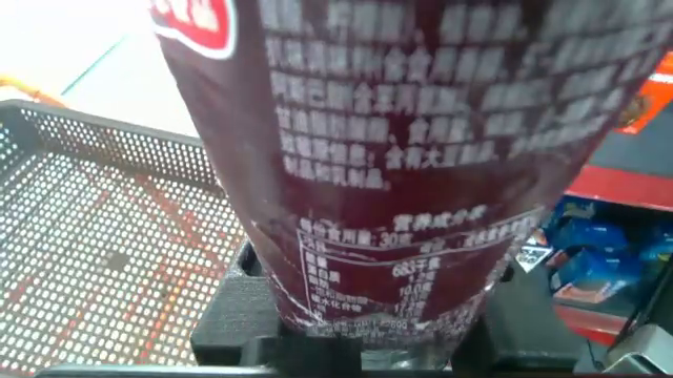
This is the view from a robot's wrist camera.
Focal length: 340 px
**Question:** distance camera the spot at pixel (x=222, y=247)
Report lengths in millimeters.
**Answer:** 474

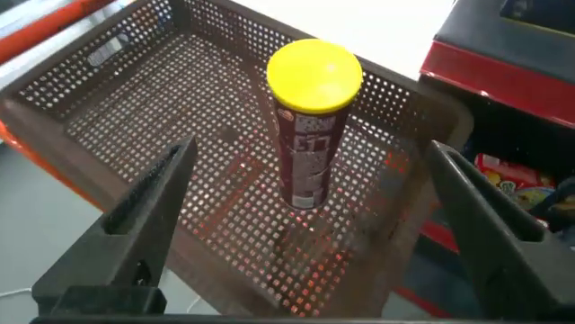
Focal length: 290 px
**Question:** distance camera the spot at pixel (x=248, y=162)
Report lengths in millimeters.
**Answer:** 425

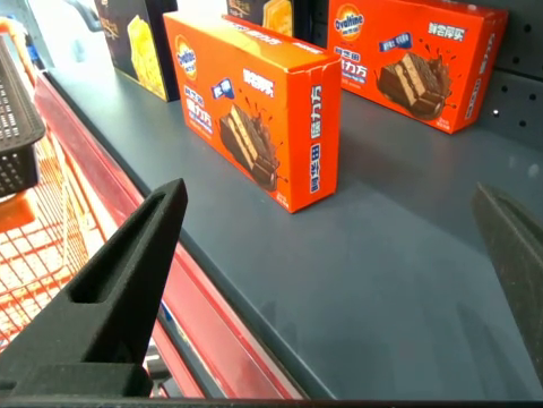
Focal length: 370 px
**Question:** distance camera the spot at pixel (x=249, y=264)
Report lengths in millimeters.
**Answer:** 219

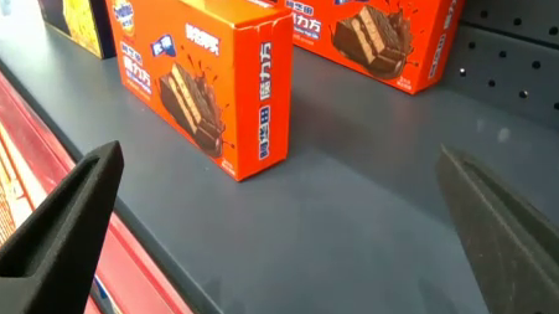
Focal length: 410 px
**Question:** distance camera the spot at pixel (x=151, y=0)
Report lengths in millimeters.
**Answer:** 243

